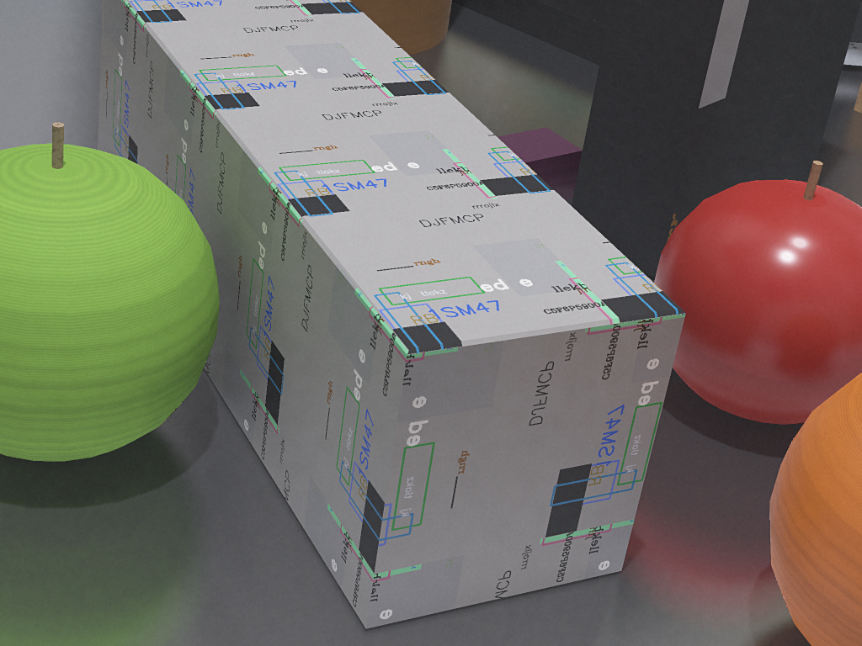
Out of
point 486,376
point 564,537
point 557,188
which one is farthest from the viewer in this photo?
point 557,188

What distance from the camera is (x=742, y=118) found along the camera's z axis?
499mm

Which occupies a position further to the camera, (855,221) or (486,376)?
(855,221)

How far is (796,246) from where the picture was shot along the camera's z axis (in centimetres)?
40.9

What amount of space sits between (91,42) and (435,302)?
1.031ft

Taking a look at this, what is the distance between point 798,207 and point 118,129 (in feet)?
0.633

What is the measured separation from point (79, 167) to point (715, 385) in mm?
170

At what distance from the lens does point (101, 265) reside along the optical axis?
0.351m

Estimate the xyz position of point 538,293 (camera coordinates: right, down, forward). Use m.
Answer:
(0.022, -0.006, 0.342)

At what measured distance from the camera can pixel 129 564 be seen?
36.1cm

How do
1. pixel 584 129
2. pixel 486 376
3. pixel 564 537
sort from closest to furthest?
pixel 486 376 < pixel 564 537 < pixel 584 129

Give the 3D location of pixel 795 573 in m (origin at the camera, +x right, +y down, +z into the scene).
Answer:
(0.075, 0.051, 0.338)

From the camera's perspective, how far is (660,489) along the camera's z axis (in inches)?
16.21

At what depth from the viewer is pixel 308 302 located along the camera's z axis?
1.175 ft

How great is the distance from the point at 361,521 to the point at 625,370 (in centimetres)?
6.4

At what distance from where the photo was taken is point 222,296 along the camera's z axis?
1.341 feet

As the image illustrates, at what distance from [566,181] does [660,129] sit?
0.199 feet

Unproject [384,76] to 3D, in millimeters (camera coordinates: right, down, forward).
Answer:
(-12, -65, 429)

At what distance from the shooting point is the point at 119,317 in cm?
35.2

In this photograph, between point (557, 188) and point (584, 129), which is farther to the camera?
point (584, 129)

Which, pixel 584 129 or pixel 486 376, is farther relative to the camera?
pixel 584 129

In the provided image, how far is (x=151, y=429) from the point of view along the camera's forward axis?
0.380 meters

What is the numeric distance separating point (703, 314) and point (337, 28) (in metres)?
0.129
